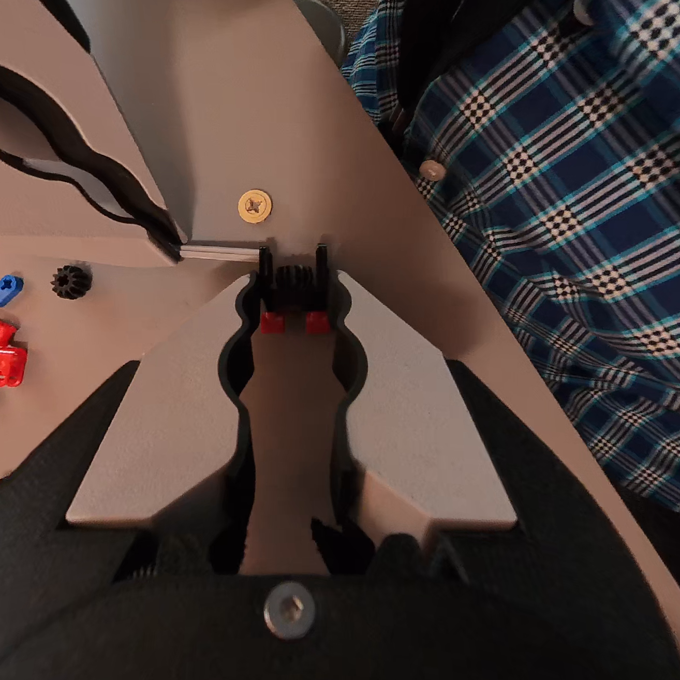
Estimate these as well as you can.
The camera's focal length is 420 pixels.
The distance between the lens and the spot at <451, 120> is 13.0 cm.
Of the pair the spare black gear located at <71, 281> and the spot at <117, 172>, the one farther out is the spare black gear located at <71, 281>.
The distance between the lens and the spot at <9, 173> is 9.1 cm.
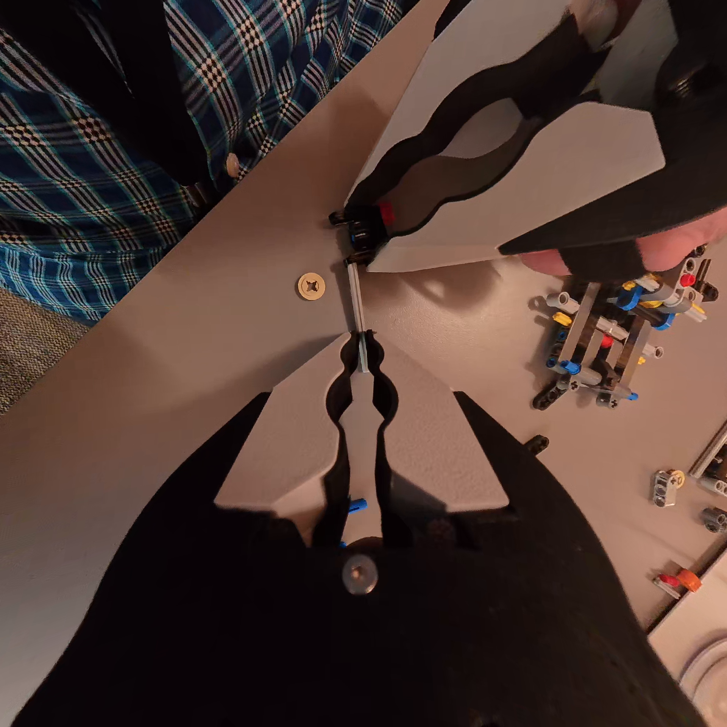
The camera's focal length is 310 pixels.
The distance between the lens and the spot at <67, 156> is 11.4 cm.
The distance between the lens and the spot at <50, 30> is 8.2 cm.
